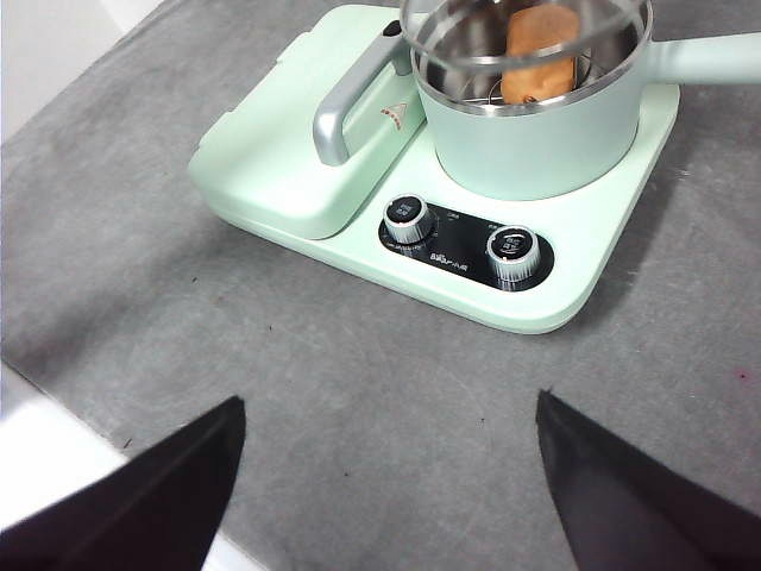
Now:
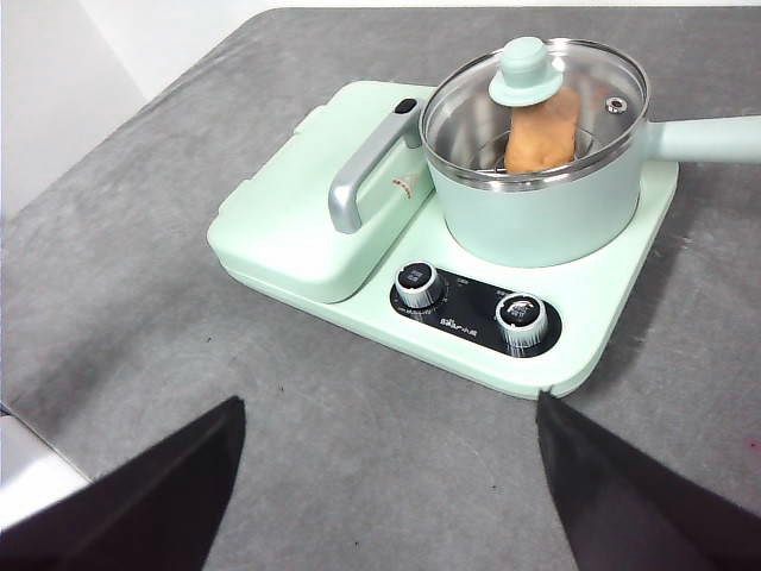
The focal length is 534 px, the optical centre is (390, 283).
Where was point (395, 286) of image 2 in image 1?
[384, 220]
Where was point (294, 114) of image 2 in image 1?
[277, 45]
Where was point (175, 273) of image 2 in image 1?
[158, 212]
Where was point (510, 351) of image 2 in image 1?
[501, 285]
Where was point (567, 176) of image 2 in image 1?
[565, 99]
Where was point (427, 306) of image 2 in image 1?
[417, 241]
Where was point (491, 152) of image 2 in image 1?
[486, 80]
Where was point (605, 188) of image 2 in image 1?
[604, 113]
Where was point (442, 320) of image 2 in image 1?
[432, 255]
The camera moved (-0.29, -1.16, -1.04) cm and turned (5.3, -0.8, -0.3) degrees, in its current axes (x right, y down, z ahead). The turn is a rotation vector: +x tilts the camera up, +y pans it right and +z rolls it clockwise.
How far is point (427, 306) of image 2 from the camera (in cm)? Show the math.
Match in image 1: (417, 241)
Lens distortion: small
Without the rotation = (417, 241) rotated by (-5.3, 0.8, 0.3) degrees = (424, 291)
Parallax in y = 291 - 306 = -15 px
Pixels from centre = 291 - 283 = 8 px
Depth = (focal length · move down - pixels from centre · move ahead) / parallax = (534 · (-1.16) - 8 · (-1.04)) / (-15) = (-619.44 - (-8.32)) / (-15) = -611.12 / (-15) = 40.7 cm
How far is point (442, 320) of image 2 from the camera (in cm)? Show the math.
Match in image 1: (432, 255)
Lens distortion: small
Without the rotation = (432, 255) rotated by (-5.3, 0.8, 0.3) degrees = (440, 305)
Parallax in y = 305 - 320 = -15 px
Pixels from centre = 305 - 283 = 22 px
Depth = (focal length · move down - pixels from centre · move ahead) / parallax = (534 · (-1.16) - 22 · (-1.04)) / (-15) = (-619.44 - (-22.88)) / (-15) = -596.56 / (-15) = 39.8 cm
